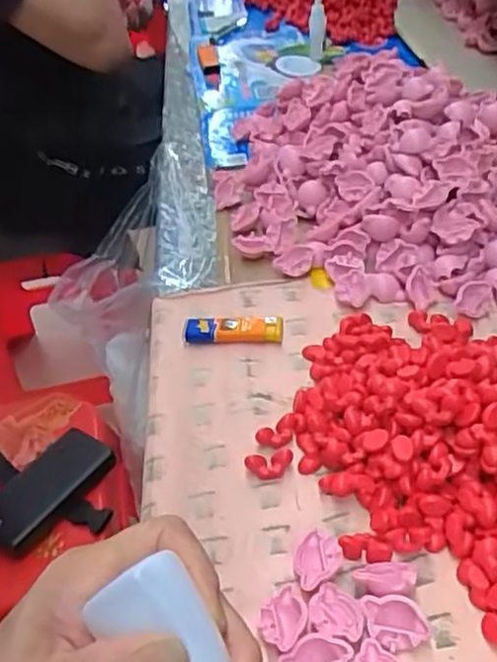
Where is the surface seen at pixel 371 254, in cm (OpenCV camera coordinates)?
(10.9, -6.7, 59.1)

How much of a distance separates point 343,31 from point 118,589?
1.055 meters

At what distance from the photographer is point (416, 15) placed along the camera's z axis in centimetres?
113.9

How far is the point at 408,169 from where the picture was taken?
0.611 m

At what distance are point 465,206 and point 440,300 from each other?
0.299 feet

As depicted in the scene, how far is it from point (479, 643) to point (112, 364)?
24.62 inches

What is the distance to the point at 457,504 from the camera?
375mm

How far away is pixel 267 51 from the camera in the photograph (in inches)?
41.44

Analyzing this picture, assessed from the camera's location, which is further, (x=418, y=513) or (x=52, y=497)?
(x=52, y=497)

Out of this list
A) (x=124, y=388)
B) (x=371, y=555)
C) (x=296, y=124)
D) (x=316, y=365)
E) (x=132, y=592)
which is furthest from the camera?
(x=124, y=388)

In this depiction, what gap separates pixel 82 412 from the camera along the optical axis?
0.853 metres

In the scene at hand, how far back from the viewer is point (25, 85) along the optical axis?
1072mm

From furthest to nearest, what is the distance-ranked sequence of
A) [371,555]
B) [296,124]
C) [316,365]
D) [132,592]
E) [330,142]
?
[296,124]
[330,142]
[316,365]
[371,555]
[132,592]

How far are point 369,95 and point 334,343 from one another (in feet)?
1.044

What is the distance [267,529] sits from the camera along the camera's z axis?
39.4cm

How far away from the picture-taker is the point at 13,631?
241mm

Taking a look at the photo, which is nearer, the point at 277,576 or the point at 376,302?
the point at 277,576

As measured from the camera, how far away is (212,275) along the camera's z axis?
0.612 metres

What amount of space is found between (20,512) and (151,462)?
31.3cm

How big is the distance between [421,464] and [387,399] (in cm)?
4.5

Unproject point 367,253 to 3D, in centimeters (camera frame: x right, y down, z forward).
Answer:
(10.6, -6.8, 59.1)

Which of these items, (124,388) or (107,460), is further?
(124,388)

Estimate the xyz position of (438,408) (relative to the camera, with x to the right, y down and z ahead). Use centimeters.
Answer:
(11.5, 4.8, 39.2)
